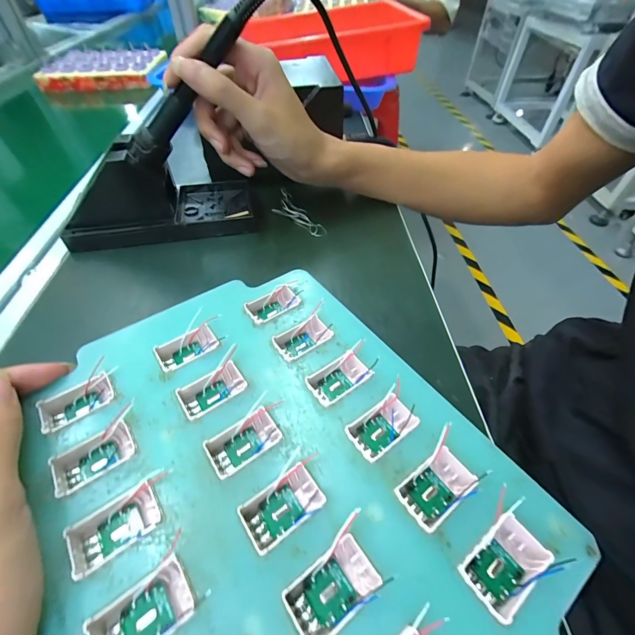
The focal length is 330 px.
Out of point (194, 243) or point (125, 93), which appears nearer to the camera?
point (194, 243)

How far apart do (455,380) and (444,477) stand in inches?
2.76

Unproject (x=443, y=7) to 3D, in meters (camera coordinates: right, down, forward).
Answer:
(0.381, -0.935, 1.003)

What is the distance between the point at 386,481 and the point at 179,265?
0.775 ft

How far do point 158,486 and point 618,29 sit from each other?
97.35 inches

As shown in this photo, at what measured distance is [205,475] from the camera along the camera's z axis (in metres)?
0.139

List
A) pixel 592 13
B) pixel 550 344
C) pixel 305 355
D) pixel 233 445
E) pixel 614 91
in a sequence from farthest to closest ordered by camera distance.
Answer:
1. pixel 592 13
2. pixel 550 344
3. pixel 614 91
4. pixel 305 355
5. pixel 233 445

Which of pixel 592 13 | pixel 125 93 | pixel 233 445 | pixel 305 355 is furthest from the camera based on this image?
pixel 592 13

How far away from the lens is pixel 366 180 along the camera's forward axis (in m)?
0.310

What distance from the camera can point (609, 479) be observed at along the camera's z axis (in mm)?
270

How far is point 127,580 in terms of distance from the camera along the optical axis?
4.60 inches

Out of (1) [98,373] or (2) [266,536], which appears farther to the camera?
(1) [98,373]

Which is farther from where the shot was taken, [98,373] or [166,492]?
[98,373]

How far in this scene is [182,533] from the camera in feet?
0.409

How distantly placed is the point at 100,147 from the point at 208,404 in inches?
37.65

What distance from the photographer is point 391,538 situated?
0.412 feet

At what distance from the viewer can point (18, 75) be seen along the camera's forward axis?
0.660 metres

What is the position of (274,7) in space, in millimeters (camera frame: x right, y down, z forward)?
(-128, -927, 994)

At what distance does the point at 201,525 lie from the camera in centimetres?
12.7

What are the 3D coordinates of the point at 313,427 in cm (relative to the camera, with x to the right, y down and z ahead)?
(-0.2, 5.1, 15.4)

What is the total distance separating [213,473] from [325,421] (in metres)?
0.053

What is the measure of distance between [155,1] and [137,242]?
164.8cm

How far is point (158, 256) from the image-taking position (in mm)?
290
